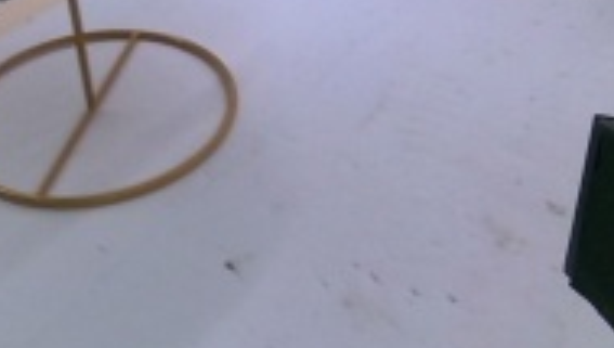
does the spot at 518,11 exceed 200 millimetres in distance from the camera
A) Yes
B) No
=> A)
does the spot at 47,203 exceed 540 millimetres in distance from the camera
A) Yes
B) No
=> B)
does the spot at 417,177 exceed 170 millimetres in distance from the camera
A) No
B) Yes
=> B)
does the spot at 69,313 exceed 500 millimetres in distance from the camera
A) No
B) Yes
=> A)
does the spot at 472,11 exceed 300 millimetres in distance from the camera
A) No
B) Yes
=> B)
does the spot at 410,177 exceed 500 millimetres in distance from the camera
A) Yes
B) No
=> B)
